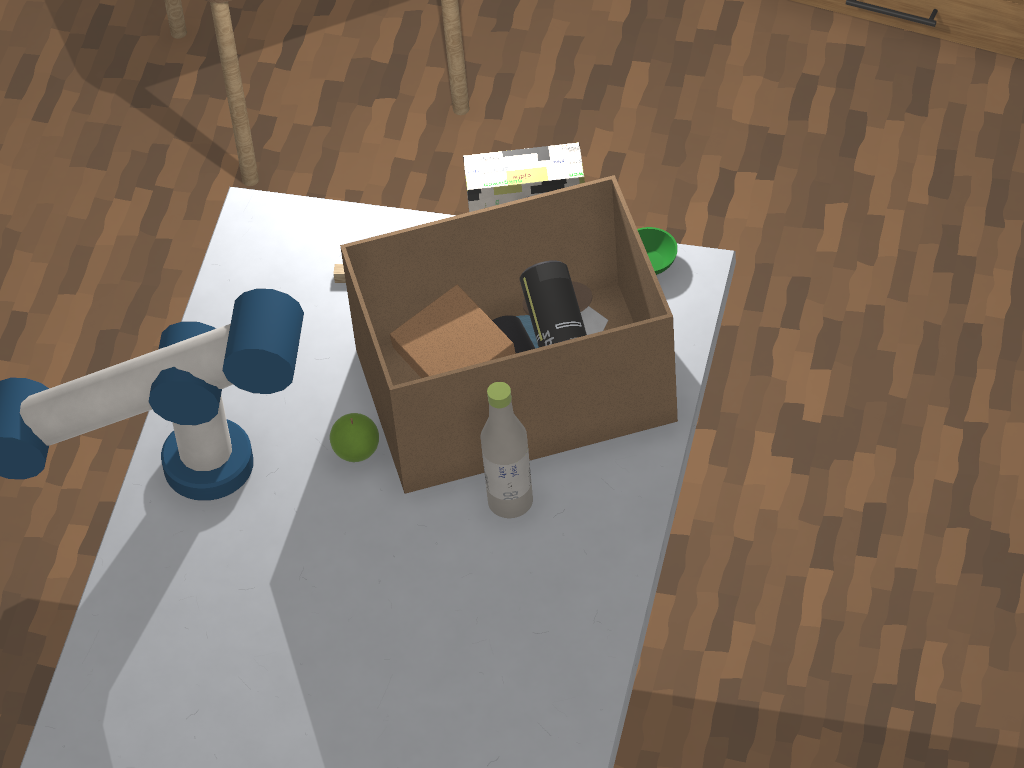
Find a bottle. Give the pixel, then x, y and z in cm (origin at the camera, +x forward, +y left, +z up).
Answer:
(505, 456), at (465.7, 0.8, -9.3)

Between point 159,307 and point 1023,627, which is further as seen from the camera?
point 159,307

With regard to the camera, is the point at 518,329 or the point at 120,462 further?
the point at 120,462

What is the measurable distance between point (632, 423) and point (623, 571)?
0.23 metres

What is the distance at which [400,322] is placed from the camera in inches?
194.10

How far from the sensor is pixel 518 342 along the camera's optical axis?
481.0 cm

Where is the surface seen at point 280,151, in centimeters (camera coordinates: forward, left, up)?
(609.7, 39.0, 39.2)

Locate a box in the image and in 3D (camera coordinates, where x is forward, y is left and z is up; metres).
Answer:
(450,336), at (4.772, 0.081, 0.063)

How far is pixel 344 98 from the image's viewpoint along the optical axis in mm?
6165

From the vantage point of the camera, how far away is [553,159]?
4.86 m

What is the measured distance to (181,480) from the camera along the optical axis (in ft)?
15.72

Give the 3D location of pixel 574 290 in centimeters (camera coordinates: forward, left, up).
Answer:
(488.1, -8.4, 12.6)

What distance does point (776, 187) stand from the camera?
597.6 cm

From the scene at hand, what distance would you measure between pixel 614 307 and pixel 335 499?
48.8 centimetres

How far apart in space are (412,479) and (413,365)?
15.1 centimetres

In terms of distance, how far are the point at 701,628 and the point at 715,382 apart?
1.556 feet

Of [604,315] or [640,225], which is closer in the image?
[604,315]

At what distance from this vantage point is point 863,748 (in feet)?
17.32

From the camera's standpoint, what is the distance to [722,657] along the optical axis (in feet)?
17.70
